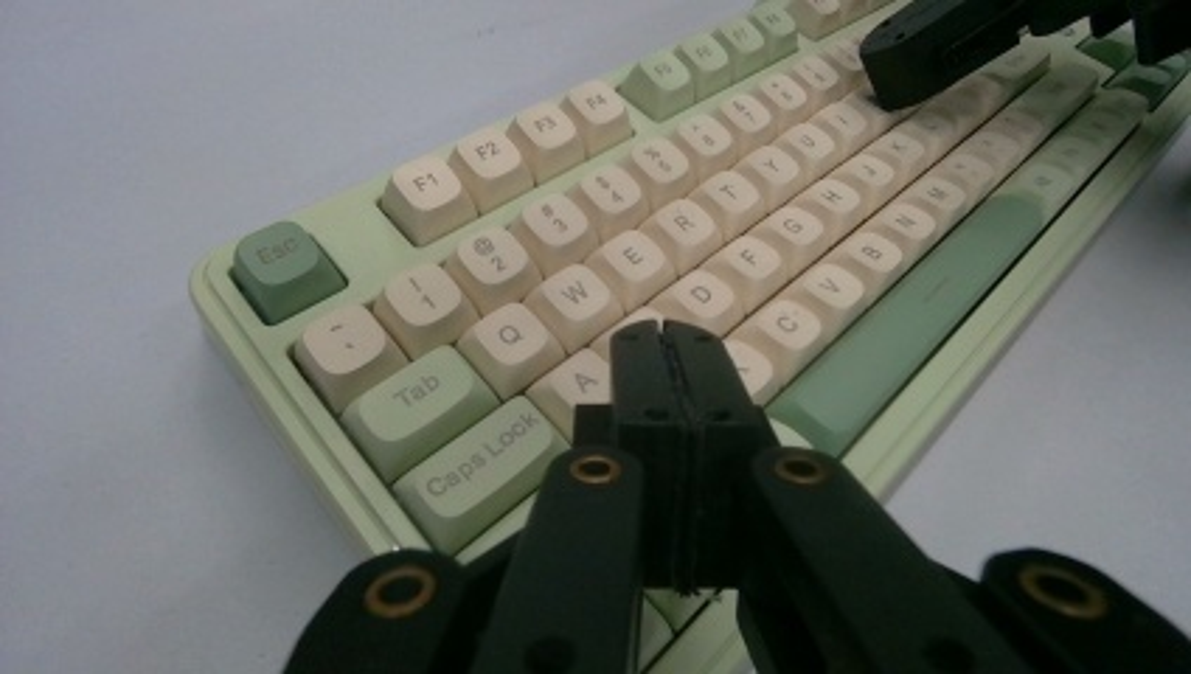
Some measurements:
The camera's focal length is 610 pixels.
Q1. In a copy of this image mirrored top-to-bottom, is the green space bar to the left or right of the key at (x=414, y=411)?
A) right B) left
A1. A

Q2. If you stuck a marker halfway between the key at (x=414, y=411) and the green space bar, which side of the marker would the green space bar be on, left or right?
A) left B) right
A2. B

